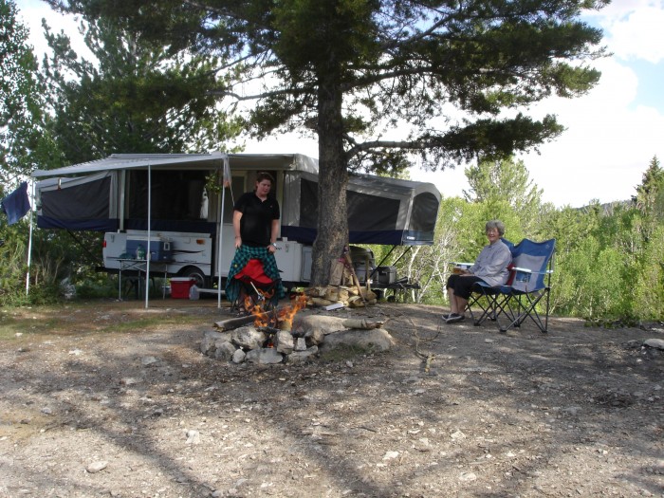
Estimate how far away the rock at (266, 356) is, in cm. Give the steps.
Endpoints: (245, 356), (283, 356)
Physical span ~ 29.8 cm
Span in the image = 283 - 245 = 38 px
Focal length ~ 670 px
Depth = focal length * physical span / span in the image = 670 * 29.8 / 38 = 525.4 cm
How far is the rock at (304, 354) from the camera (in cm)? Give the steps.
Endpoints: (286, 360), (318, 352)
Physical span ~ 25.3 cm
Span in the image = sqrt((318 - 286)**2 + (360 - 352)**2) = 33 px
Depth = focal length * physical span / span in the image = 670 * 25.3 / 33 = 513.7 cm
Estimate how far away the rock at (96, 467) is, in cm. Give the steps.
Endpoints: (85, 469), (107, 462)
Physical span ~ 11.6 cm
Span in the image = sqrt((107 - 85)**2 + (469 - 462)**2) = 23 px
Depth = focal length * physical span / span in the image = 670 * 11.6 / 23 = 337.9 cm
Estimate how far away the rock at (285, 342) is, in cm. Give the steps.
Endpoints: (284, 330), (284, 354)
Physical span ~ 18.9 cm
Span in the image = 354 - 330 = 24 px
Depth = focal length * physical span / span in the image = 670 * 18.9 / 24 = 527.6 cm
